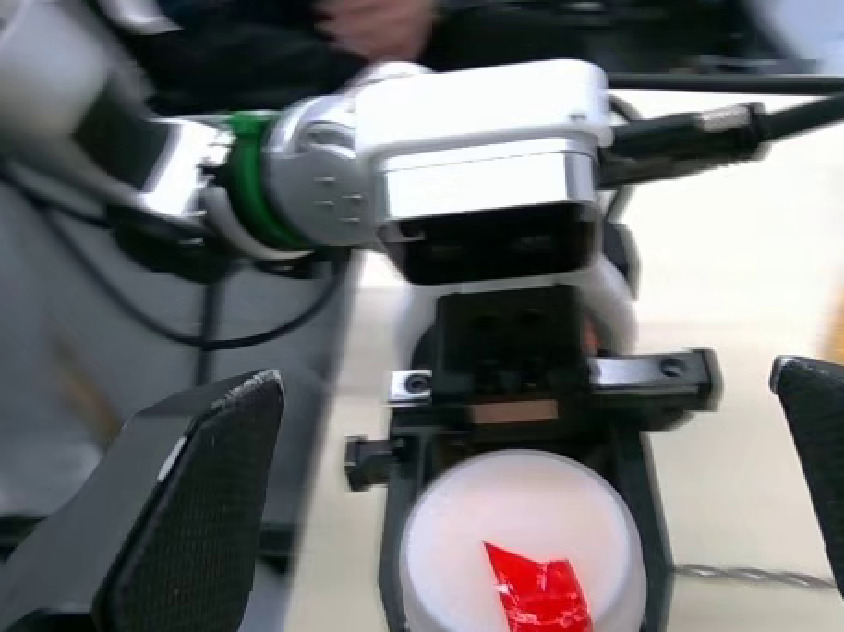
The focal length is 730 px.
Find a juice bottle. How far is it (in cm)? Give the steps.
Position in the image: (521, 553)
Opposite edges: (407, 617), (641, 617)
Apparent size = 641 - 407 = 234 px
Actual size: about 3.5 cm
Distance = focal length * actual size / apparent size = 730 * 3.5 / 234 = 10.9 cm
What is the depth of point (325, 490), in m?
0.345
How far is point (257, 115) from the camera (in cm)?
29.8
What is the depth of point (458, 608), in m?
0.104
